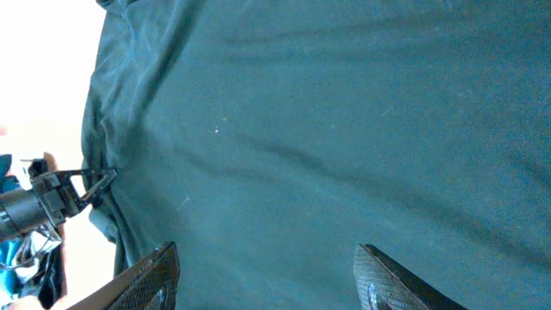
Quick one: the spot at 172,231 or the spot at 518,175, which is farther out from the camera? the spot at 172,231
Quick one: the spot at 313,257 or the spot at 448,269, which is farther out from the camera? the spot at 313,257
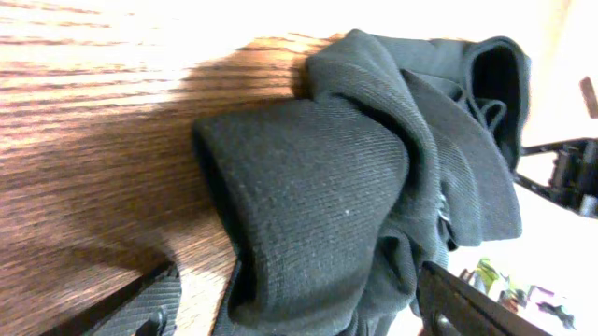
Quick one: the spot at 263,23 or the spot at 135,72, which is farther out from the camera? the spot at 263,23
